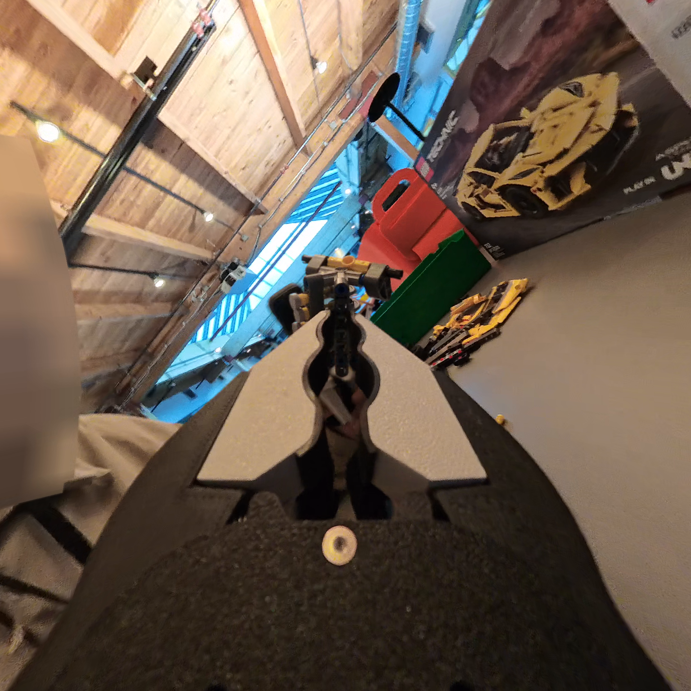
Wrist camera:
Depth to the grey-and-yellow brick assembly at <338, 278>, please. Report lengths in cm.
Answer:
14.1
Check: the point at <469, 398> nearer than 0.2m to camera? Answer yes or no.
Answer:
Yes
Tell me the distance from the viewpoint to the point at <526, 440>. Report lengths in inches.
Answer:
8.5
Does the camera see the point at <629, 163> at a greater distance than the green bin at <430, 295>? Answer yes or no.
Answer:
No
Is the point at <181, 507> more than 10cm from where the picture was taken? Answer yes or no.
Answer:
No
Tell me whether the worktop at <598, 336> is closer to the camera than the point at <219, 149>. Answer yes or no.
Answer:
Yes
